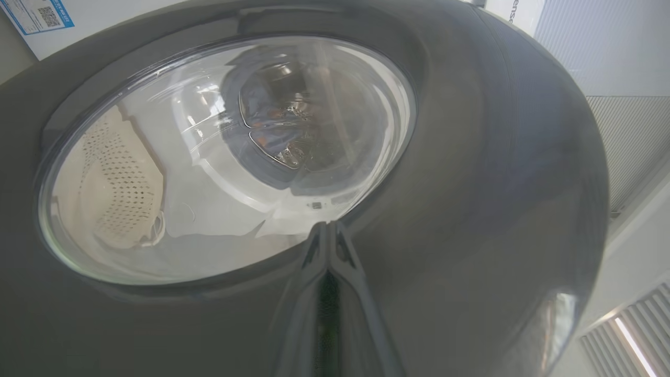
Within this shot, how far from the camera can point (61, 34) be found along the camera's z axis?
371mm

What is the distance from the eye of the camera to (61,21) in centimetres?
35.6

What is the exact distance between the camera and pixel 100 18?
0.352 meters
